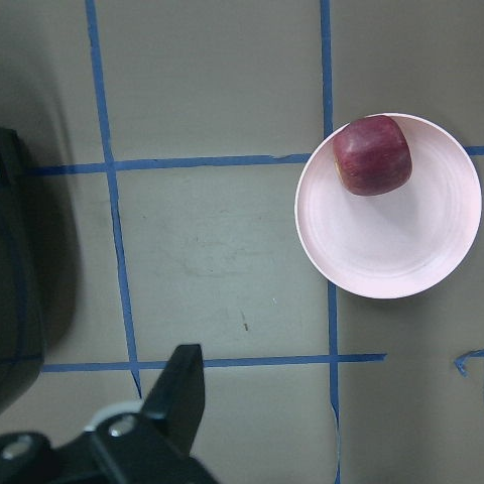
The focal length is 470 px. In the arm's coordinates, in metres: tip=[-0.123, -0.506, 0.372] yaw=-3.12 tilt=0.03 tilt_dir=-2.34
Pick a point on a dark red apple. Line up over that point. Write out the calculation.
Dark red apple: pixel (372, 153)
Spot straight below the gripper: (321, 213)
Offset right in the picture ≈ 0.046 m
Offset up in the picture ≈ 0.064 m
Picture right, in the arm's axes = (cos(yaw), sin(yaw)) = (cos(-3.12), sin(-3.12)) = (-1.000, -0.022)
Picture up, in the arm's axes = (-sin(yaw), cos(yaw)) = (0.022, -1.000)
Move = offset right × picture right + offset up × picture up = 0.046 × (-1.000, -0.022) + 0.064 × (0.022, -1.000) = (-0.045, -0.065) m
Target = tip + move = (-0.123, -0.506) + (-0.045, -0.065) = (-0.168, -0.571) m
Length of the move = √((-0.045)² + (-0.065)²) = 0.079 m
Already lined up (within 0.02 m)? 0.079 ≥ 0.02, so no
